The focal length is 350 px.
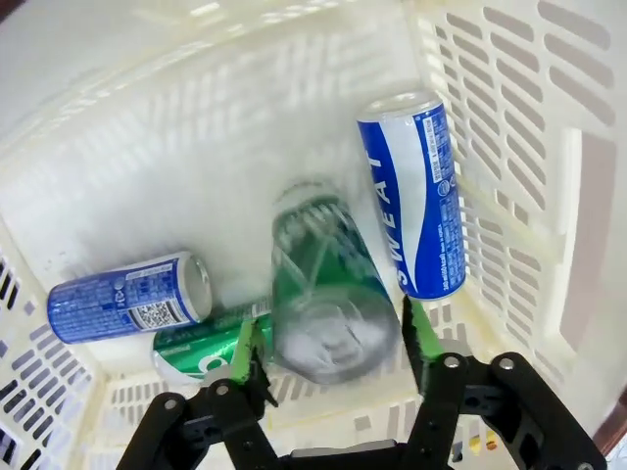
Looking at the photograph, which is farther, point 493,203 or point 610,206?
point 493,203

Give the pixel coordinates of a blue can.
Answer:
(414, 195)

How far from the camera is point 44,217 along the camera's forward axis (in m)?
0.22

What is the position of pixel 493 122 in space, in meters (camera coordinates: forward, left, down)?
(0.149, -0.083, -0.062)

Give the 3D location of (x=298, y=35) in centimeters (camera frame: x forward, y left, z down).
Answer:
(18.6, 1.4, -13.0)

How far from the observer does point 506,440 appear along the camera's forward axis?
3.58 inches

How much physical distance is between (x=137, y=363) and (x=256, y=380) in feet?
0.85

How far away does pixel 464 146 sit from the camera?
0.632 feet

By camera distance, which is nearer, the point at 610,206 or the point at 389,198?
the point at 610,206

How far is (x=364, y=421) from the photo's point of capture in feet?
0.71

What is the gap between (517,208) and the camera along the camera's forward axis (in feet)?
0.50

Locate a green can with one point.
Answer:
(327, 284)

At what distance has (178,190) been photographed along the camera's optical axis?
0.751 feet

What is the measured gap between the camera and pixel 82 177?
8.42 inches

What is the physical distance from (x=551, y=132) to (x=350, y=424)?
205 mm

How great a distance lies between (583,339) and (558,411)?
0.06 metres

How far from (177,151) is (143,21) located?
92mm

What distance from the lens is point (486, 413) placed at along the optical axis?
0.10 metres

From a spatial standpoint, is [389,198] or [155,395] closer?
[389,198]
